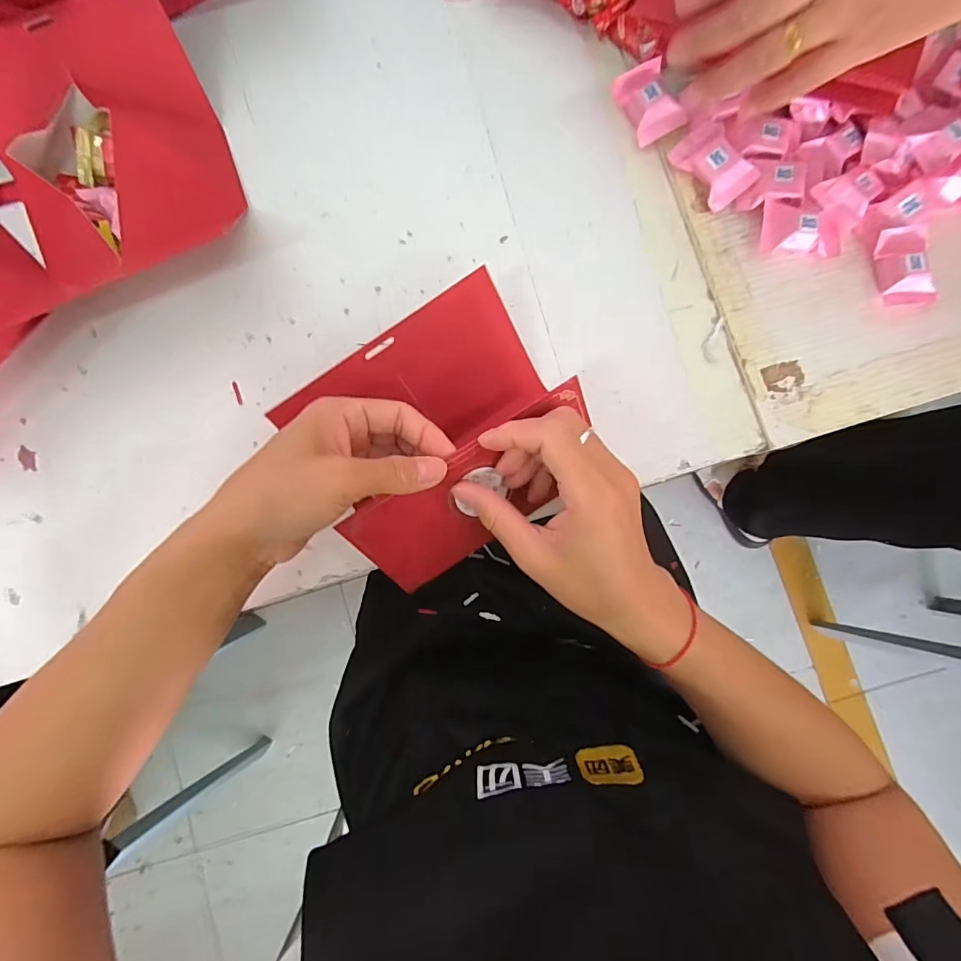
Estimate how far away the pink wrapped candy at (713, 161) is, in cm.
32.5
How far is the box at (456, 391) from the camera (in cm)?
29.2
